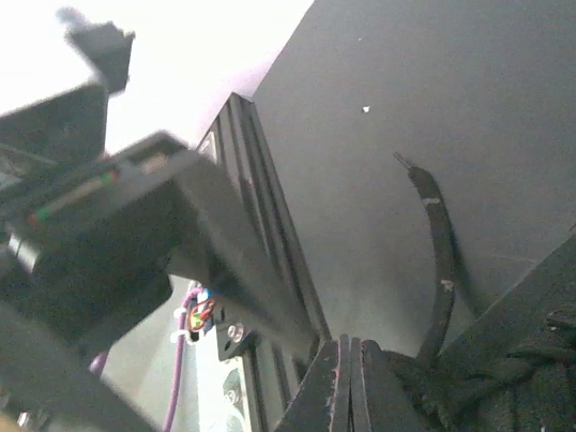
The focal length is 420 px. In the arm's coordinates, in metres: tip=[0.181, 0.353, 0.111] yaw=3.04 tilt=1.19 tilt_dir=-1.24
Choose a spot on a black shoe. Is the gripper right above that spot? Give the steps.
Black shoe: pixel (564, 380)
Going straight down, the gripper lands at: (459, 385)
Offset right in the image ≈ 0.025 m
Offset up in the image ≈ -0.001 m
Image right, in the arm's axes = (cos(yaw), sin(yaw)) = (cos(3.04), sin(3.04)) = (-0.995, 0.101)
Image up, in the arm's axes = (-sin(yaw), cos(yaw)) = (-0.101, -0.995)
Move = offset right * image right + offset up * image up = 0.025 * (-0.995, 0.101) + (-0.001) * (-0.101, -0.995) = (-0.025, 0.004) m
Goal = tip + move = (0.181, 0.353) + (-0.025, 0.004) = (0.156, 0.357) m
Distance to move = sqrt((-0.025)^2 + 0.004^2) = 0.025 m
Lined up (within 0.02 m)? 0.025 >= 0.02, so no
